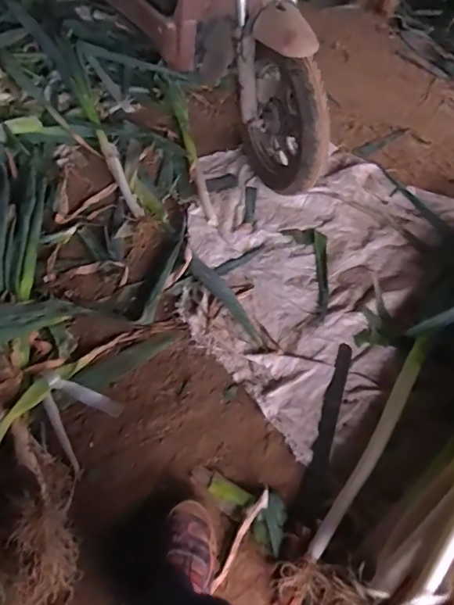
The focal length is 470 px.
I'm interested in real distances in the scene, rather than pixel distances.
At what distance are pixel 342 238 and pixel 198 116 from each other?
0.602 meters

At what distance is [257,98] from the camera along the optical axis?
1.068 m

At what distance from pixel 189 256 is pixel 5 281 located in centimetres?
37.1

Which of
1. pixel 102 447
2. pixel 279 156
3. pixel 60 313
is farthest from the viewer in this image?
pixel 279 156

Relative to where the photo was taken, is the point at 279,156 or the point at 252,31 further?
the point at 279,156

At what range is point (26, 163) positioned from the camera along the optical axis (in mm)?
1167

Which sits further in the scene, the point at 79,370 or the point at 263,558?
the point at 79,370

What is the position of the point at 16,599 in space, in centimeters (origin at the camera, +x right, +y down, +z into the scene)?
(-28.0, 39.4, 62.2)

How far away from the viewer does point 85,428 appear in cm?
80.8

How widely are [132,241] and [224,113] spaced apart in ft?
1.873

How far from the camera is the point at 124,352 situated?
2.965ft

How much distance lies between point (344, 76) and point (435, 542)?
1.436 meters

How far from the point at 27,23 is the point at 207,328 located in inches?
41.59

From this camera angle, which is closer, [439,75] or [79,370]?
[79,370]

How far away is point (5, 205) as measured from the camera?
3.315ft

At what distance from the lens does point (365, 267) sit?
105.5 cm

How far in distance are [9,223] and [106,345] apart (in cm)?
34.4

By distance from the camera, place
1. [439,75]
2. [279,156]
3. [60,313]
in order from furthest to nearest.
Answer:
[439,75] → [279,156] → [60,313]

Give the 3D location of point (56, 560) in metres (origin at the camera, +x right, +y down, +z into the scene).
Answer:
(-0.237, 0.359, 0.654)

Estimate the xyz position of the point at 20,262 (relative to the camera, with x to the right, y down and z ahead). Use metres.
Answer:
(-0.419, -0.082, 0.952)

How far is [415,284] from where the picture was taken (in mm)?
1028

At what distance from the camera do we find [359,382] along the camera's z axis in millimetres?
892

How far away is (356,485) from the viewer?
29.48 inches
